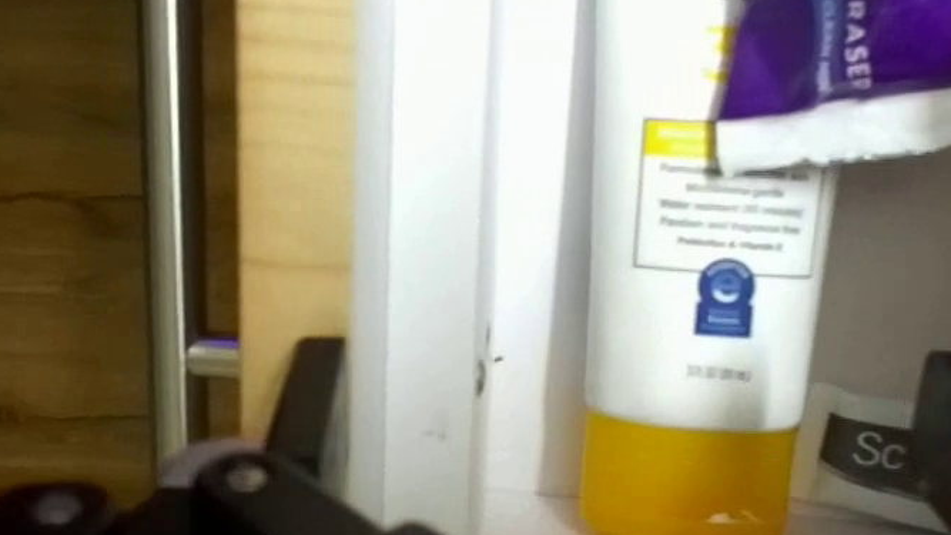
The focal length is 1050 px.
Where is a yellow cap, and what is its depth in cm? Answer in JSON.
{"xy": [686, 484], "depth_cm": 21.0}
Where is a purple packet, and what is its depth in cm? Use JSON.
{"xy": [829, 16], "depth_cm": 17.3}
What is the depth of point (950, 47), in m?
0.168
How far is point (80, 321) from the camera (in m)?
1.056
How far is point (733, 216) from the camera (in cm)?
19.6
